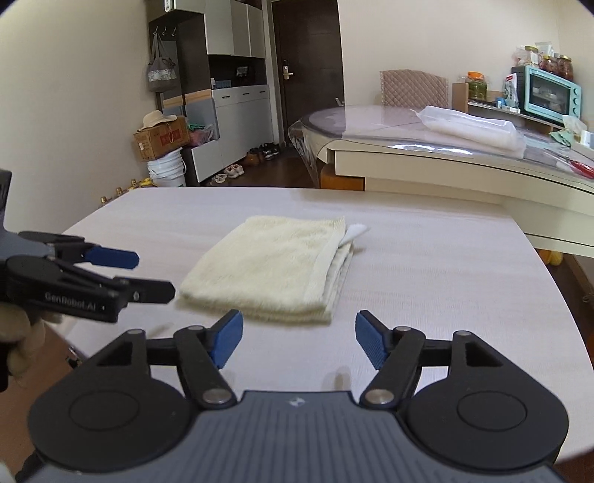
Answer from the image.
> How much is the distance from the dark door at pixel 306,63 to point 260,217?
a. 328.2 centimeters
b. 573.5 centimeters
a
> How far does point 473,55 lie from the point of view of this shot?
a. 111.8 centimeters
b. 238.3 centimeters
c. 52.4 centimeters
a
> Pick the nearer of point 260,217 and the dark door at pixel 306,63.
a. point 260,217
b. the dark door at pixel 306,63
a
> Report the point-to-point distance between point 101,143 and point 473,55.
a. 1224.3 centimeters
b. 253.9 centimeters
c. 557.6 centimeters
b
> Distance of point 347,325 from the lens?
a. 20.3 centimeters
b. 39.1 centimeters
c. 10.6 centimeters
a
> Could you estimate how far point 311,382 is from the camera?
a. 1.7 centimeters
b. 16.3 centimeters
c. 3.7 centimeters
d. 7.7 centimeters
b
